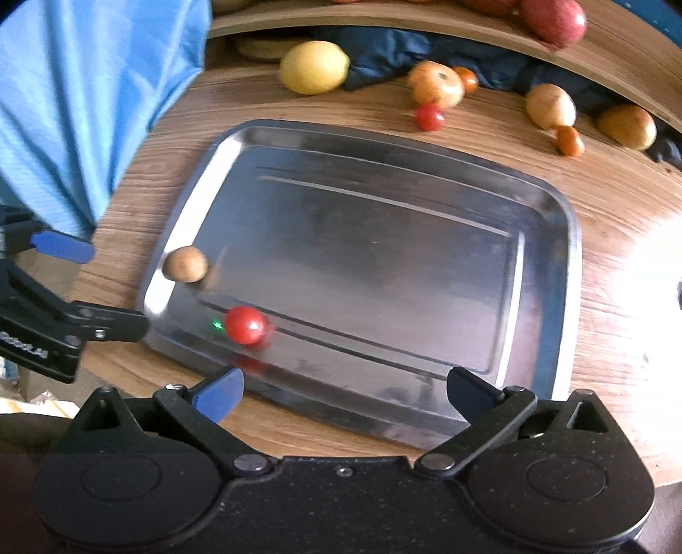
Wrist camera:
The distance from the camera to the small brown round fruit is 204 millimeters.
The breadth of the red cherry tomato is about 28 millimeters.
Relative to the camera, the lemon sits at a depth of 228 millimeters.
Looking through the camera, the red cherry tomato is about 189 millimeters away.
Going straight from the red cherry tomato located at (245, 324) to the steel tray located at (562, 222) covers 234 millimeters.
